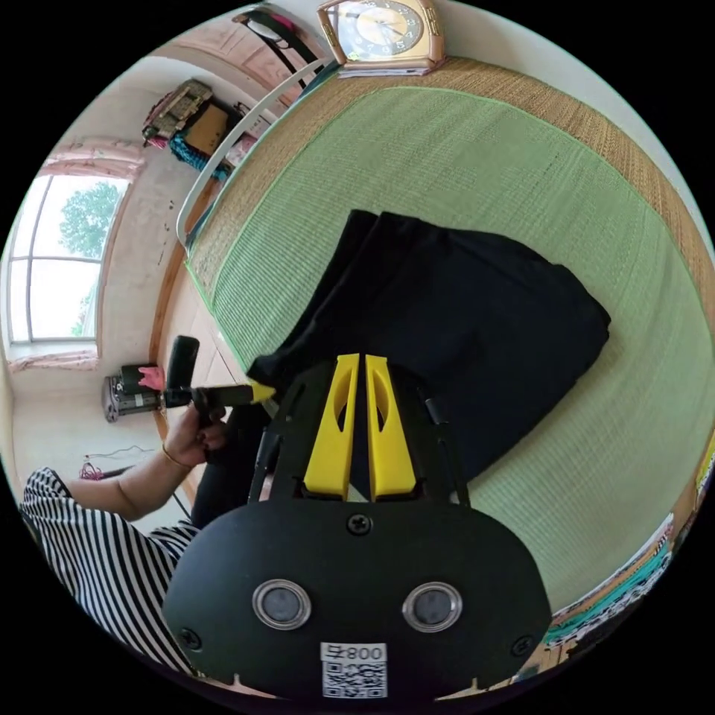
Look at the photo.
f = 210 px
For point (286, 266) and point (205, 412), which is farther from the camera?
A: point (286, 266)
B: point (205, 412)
A

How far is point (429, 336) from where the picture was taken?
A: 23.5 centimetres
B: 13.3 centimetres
A

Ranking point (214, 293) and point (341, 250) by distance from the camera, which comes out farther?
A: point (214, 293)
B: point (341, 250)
A

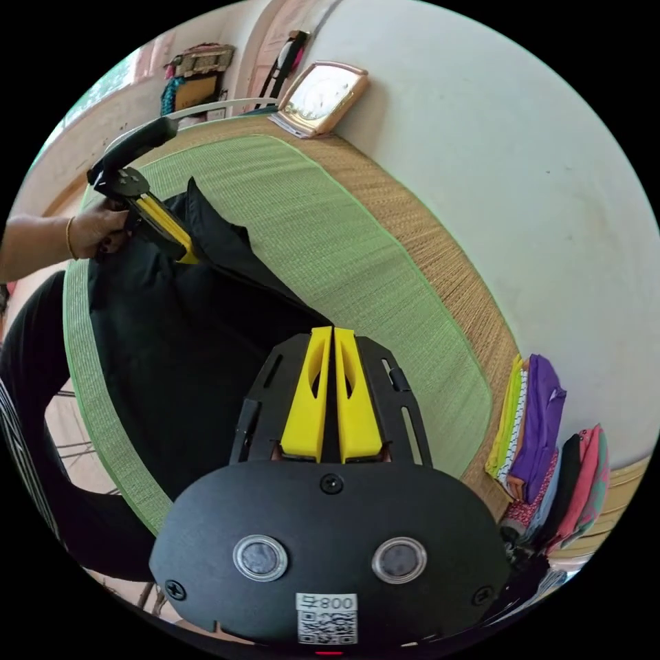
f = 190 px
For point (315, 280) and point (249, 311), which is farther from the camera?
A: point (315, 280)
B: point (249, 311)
A

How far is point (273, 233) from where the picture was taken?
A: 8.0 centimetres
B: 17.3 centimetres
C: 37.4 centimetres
C

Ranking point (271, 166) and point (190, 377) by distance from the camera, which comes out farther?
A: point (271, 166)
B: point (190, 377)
A

